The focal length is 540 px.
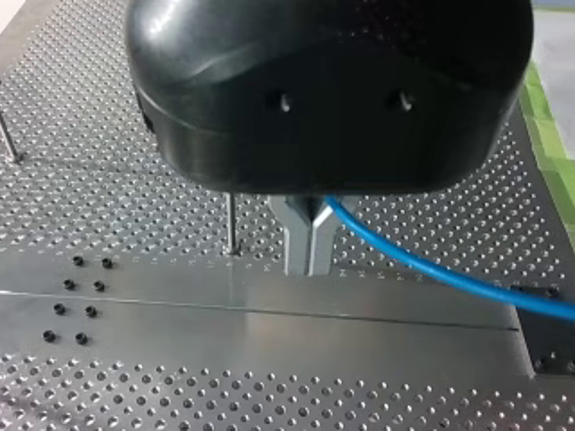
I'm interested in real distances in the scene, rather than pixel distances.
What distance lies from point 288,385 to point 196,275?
151 mm

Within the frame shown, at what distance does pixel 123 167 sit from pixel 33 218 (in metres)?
0.122

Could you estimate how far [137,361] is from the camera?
0.490 metres

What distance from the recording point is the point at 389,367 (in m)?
0.503

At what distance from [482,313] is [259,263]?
0.753 ft

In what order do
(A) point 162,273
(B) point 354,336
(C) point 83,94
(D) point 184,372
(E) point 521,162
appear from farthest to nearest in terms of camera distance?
(C) point 83,94, (E) point 521,162, (A) point 162,273, (B) point 354,336, (D) point 184,372

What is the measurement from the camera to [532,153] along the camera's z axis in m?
0.732

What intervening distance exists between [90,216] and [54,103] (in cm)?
23.2

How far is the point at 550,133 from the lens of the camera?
764 millimetres

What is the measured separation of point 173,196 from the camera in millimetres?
639

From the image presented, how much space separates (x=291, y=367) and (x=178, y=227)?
209 millimetres

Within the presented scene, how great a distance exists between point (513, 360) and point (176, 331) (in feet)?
1.035

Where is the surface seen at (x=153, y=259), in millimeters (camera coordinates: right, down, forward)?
(-142, 47, 572)

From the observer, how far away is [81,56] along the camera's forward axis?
2.738 feet

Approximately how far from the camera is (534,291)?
572 mm

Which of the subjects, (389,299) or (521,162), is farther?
(521,162)

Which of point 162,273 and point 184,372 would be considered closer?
point 184,372

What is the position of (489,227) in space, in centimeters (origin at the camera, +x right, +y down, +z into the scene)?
(23.0, 1.4, 63.5)

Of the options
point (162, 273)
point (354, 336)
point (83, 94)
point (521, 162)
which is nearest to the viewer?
point (354, 336)

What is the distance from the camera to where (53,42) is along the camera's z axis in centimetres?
85.7

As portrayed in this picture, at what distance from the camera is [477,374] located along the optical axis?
19.85 inches

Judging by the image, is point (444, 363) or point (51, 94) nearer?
point (444, 363)

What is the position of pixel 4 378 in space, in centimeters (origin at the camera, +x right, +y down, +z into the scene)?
(-24.9, 14.3, 47.1)
